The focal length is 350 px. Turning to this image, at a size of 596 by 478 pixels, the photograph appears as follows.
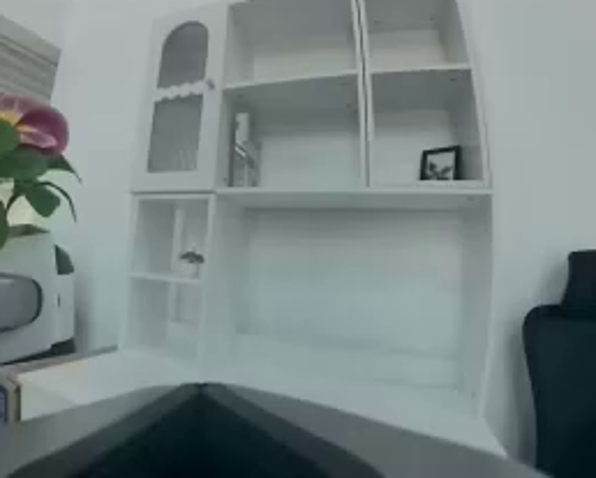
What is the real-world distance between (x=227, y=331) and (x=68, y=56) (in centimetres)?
201.2

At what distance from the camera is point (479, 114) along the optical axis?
32.01 inches

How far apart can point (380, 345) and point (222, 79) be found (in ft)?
2.989

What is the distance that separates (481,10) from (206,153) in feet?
3.492

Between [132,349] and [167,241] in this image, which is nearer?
[132,349]

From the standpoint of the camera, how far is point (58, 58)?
1.768 metres

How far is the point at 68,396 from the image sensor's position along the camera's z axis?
0.600m

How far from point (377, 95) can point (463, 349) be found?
752 millimetres

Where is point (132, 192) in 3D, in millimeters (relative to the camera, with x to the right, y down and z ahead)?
(-504, -142, 987)

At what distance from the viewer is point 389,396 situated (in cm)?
90.3

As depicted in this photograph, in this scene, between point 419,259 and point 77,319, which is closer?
point 419,259

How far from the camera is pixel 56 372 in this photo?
68.8cm

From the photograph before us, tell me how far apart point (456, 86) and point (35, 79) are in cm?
295.5

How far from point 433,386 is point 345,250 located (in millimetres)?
472

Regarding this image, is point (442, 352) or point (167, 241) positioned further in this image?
point (167, 241)

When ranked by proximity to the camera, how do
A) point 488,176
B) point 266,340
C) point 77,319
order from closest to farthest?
point 488,176
point 266,340
point 77,319

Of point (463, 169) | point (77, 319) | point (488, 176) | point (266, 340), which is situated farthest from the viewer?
point (77, 319)

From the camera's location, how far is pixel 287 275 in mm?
1141

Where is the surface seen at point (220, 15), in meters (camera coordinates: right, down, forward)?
(-0.215, -0.716, 0.972)

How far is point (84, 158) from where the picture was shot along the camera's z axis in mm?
1540

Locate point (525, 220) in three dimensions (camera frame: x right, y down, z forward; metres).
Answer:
(0.678, -0.046, 1.007)

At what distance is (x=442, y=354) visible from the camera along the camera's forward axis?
3.288 ft

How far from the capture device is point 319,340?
1.094 m
